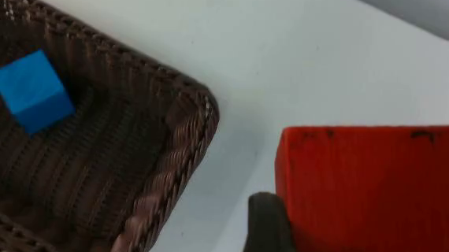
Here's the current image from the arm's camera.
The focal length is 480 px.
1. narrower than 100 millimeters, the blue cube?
yes
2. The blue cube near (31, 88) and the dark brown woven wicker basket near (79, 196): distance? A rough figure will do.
about 108 millimeters
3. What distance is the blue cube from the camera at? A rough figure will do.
about 429 millimeters
